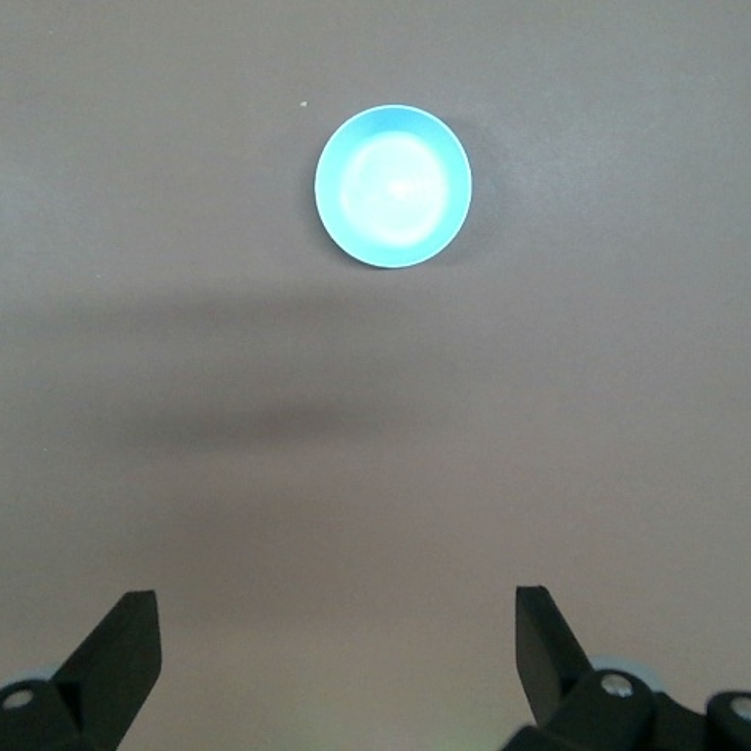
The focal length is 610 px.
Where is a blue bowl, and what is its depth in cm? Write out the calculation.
Pixel: (393, 185)
Edge pixels: (393, 105), (393, 268)
Size in the image = 268 - 105 = 163 px
Actual size ~ 12.5 cm
Distance = focal length * actual size / size in the image = 610 * 12.5 / 163 = 46.8 cm
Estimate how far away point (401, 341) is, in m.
0.529
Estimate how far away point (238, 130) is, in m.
0.493
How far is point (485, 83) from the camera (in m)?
0.479
